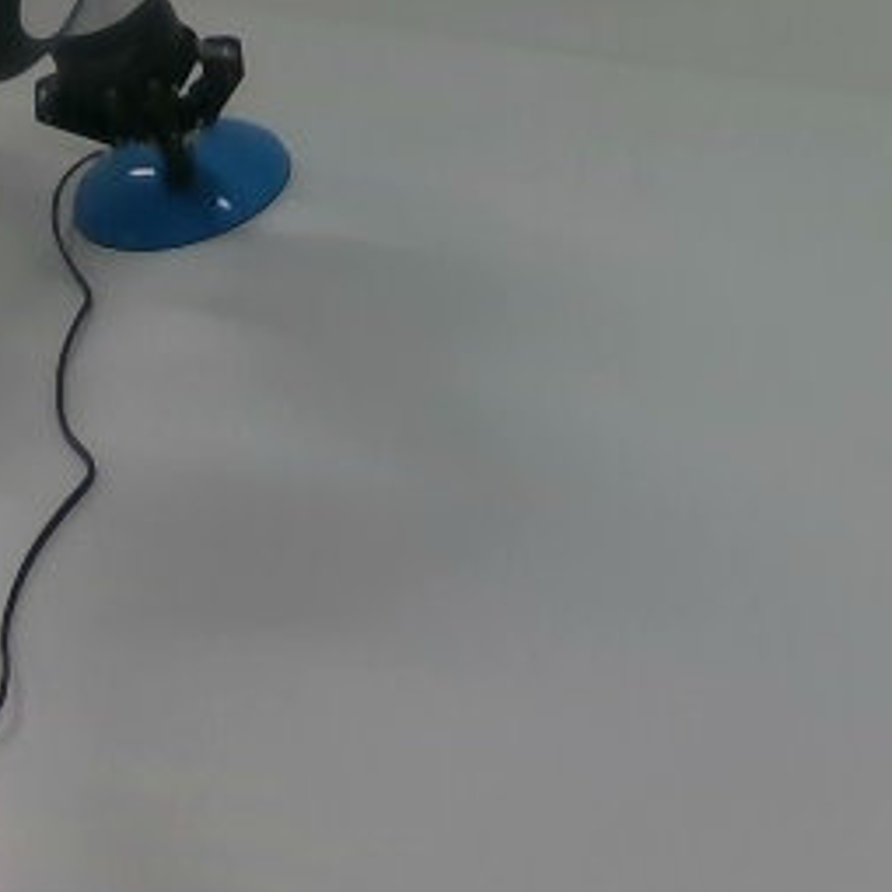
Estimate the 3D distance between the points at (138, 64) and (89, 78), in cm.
3.0
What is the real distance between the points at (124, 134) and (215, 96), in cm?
6.4
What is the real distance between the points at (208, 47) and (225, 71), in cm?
1.8
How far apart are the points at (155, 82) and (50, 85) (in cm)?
7.0
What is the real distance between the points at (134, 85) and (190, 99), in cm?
4.9
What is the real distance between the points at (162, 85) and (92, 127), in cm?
6.3
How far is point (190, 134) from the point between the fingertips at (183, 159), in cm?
3.5
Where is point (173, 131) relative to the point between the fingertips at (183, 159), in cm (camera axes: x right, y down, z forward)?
0.5, -1.7, -4.4
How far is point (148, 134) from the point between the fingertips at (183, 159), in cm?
4.9
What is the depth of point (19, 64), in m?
1.080
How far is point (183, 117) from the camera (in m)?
1.322
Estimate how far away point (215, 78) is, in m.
1.294
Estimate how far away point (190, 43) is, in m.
1.281
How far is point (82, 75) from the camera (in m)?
1.235
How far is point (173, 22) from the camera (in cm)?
125.3
